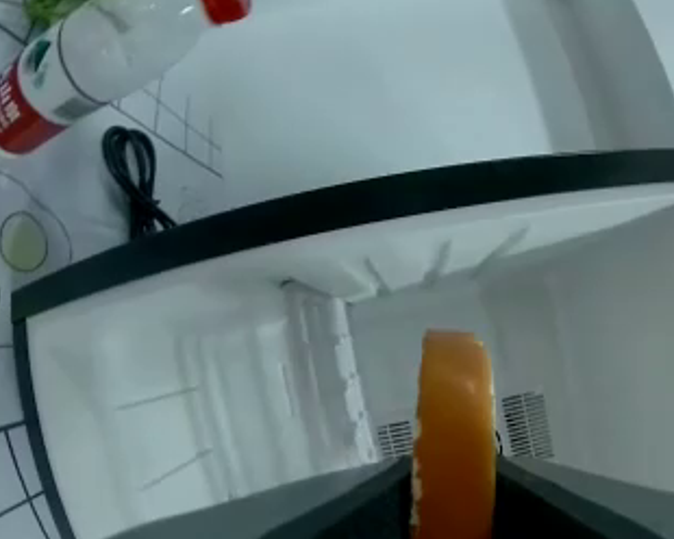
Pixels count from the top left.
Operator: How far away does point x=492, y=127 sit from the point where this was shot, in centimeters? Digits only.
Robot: 47
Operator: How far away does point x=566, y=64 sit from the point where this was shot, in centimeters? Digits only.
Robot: 45
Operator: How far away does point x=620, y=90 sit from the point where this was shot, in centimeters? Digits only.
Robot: 39
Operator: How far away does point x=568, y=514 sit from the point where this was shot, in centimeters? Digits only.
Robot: 5
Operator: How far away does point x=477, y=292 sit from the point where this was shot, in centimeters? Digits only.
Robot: 31
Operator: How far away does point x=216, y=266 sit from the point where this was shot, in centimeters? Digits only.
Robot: 15
